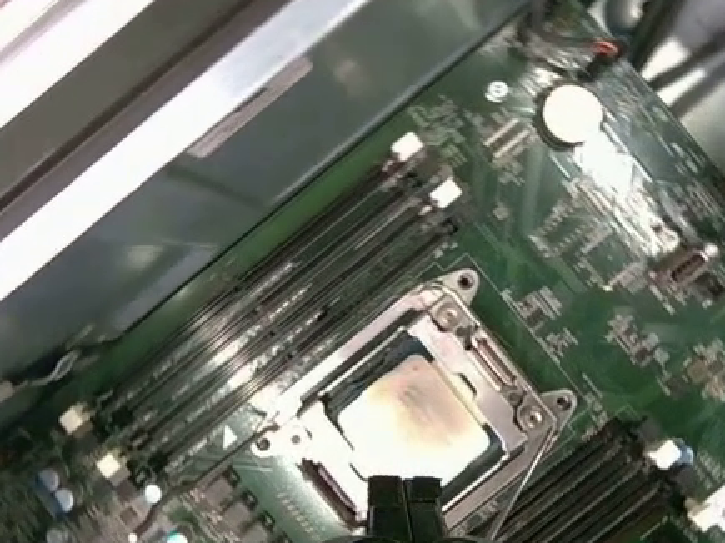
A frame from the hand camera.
(1) whether pixel column 137, row 160 is farther from the viewer than pixel column 437, row 70
Yes or no?
Solution: no
(2) the camera and the silvery cpu cover near column 504, row 392 more than 20 cm apart? Yes or no?
Solution: yes
(3) Checking: how far is pixel column 714, row 383 from my camera right now? Report lengths in centimeters.
Solution: roughly 23.7 cm
(4) Give me the range from the camera to pixel column 447, row 194. Report lengths in centimeters.
Solution: roughly 22.1 cm
